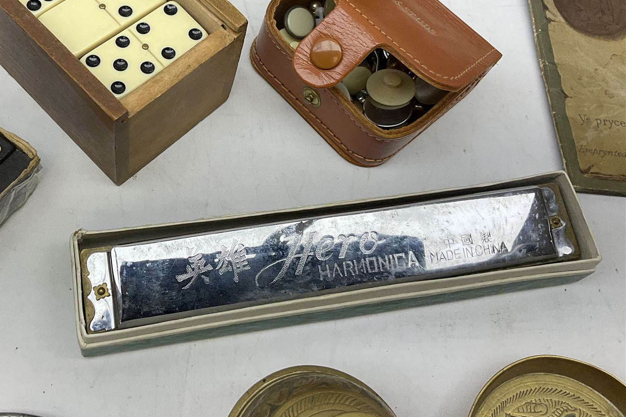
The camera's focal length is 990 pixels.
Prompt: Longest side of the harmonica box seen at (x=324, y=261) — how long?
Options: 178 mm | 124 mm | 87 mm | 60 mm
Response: 178 mm

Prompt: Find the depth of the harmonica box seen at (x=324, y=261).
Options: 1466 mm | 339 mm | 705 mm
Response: 339 mm

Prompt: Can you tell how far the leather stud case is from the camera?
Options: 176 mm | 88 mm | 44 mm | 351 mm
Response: 351 mm

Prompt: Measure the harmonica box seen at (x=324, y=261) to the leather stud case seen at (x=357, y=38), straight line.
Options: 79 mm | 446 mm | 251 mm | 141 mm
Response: 79 mm

